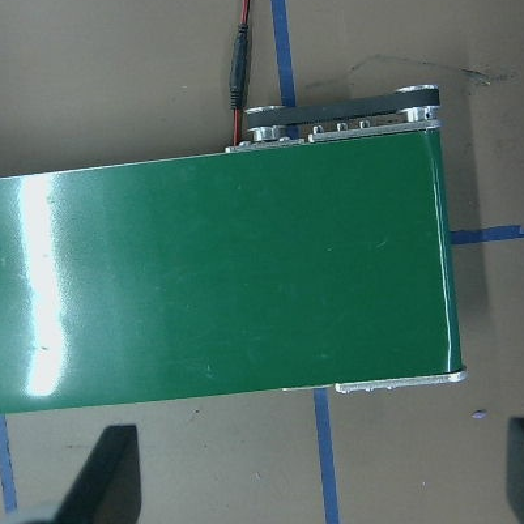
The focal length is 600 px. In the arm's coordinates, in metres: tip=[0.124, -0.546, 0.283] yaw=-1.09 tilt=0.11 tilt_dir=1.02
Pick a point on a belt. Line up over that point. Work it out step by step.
Belt: pixel (154, 290)
Going straight down, the gripper lands at: (314, 304)
Gap right in the image ~ -0.101 m
Gap up in the image ~ 0.009 m
Image right, in the arm's axes = (cos(yaw), sin(yaw)) = (cos(-1.09), sin(-1.09)) = (0.462, -0.887)
Image up, in the arm's axes = (-sin(yaw), cos(yaw)) = (0.887, 0.462)
Move = gap right * image right + gap up * image up = -0.101 * (0.462, -0.887) + 0.009 * (0.887, 0.462) = (-0.039, 0.094) m
Goal = tip + move = (0.124, -0.546) + (-0.039, 0.094) = (0.085, -0.452) m
Distance to move = sqrt((-0.039)**2 + 0.094**2) = 0.102 m
Already lined up (within 0.02 m)? 0.102 >= 0.02, so no
